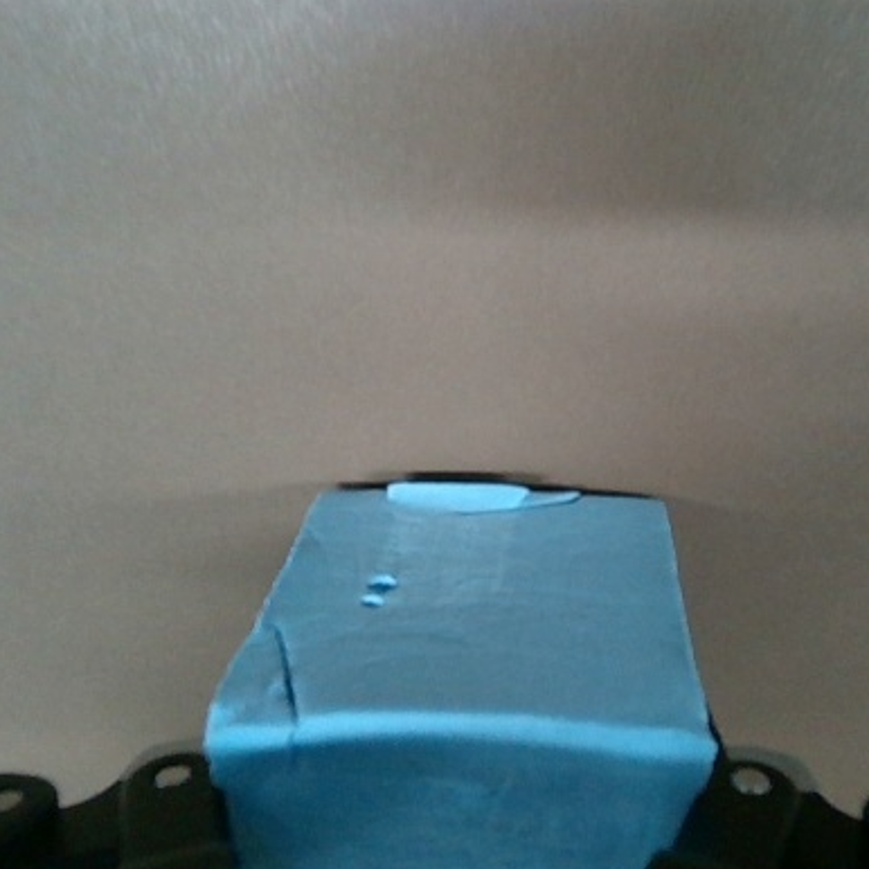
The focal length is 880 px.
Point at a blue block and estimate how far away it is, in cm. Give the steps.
Position in the image: (460, 737)
Endpoints: (212, 706), (705, 706)
Size in pixels = 705 − 212 = 493 px
Actual size ≈ 6.3 cm
Distance from the camera = focal length × actual size ÷ size in pixels = 880 × 6.3 ÷ 493 = 11.2 cm
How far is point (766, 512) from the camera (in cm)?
15.4
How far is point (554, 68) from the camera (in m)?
0.128
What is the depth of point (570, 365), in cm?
14.5
